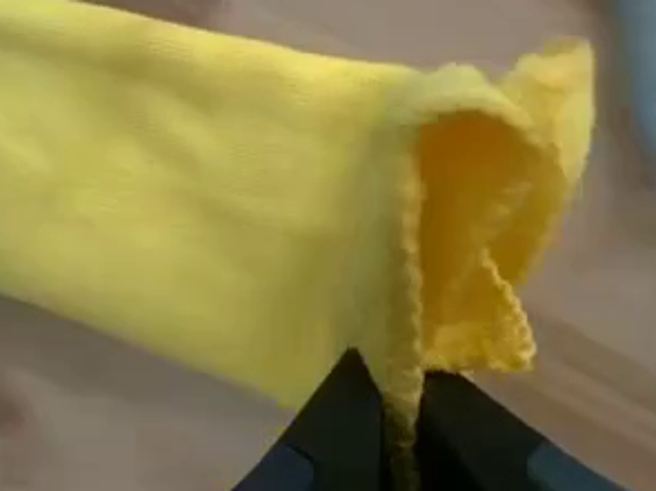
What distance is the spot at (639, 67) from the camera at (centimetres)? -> 19.4 centimetres
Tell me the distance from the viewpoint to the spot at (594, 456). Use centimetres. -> 19.2 centimetres
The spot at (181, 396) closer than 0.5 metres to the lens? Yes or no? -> yes
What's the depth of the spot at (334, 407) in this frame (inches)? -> 3.3 inches
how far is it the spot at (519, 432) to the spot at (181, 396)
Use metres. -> 0.163 metres
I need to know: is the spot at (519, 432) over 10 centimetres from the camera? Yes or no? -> no
